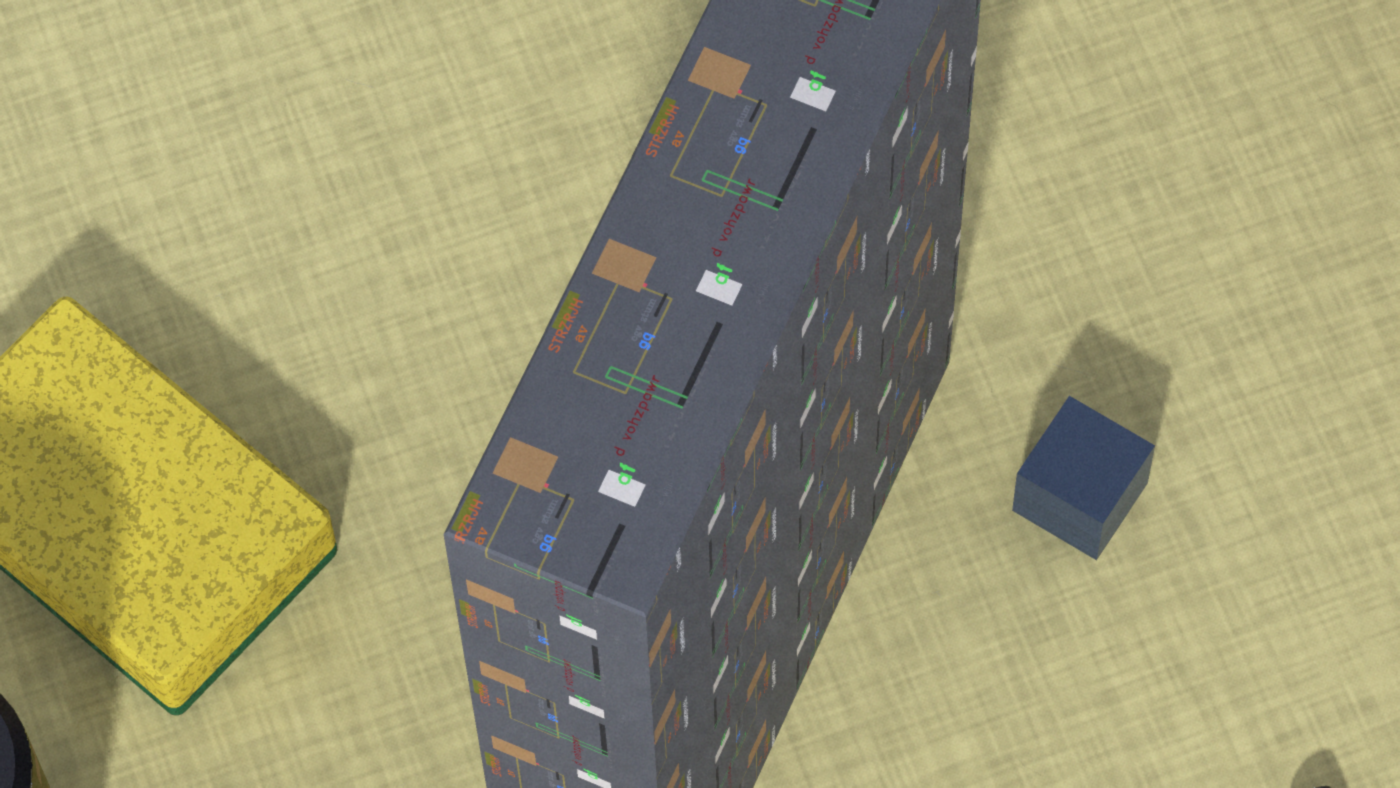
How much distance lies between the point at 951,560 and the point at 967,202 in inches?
4.73

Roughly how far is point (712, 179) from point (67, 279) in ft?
1.225

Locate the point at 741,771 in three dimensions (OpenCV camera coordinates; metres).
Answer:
(0.012, 0.109, 1.376)

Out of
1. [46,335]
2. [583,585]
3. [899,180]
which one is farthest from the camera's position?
[46,335]

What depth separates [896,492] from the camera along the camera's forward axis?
1450mm

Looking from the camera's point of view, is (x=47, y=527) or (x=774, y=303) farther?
(x=47, y=527)

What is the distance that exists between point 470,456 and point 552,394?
31.4cm

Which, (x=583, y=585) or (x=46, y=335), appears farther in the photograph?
(x=46, y=335)

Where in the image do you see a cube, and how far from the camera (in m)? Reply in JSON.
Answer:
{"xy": [1082, 477], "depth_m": 1.419}

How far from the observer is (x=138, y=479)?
1.422 meters

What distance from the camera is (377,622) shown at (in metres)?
1.436

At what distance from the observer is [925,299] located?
1364 millimetres

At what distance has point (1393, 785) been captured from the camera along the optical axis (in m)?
1.411

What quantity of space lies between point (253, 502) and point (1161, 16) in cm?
33.2

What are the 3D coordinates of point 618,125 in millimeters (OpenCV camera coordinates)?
(-26, -85, 1501)

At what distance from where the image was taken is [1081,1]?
1516mm

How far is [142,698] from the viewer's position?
142.7 centimetres

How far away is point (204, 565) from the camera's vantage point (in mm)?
1411
